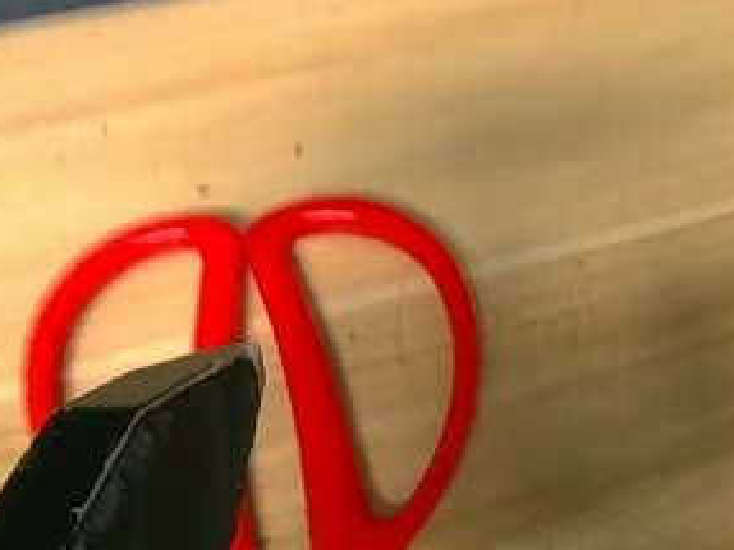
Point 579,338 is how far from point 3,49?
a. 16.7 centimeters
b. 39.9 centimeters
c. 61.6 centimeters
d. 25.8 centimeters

a. 16.7 centimeters

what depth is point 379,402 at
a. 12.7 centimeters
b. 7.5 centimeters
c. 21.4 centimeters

c. 21.4 centimeters

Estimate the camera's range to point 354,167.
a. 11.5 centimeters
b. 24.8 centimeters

b. 24.8 centimeters

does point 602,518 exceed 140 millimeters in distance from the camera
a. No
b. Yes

b. Yes

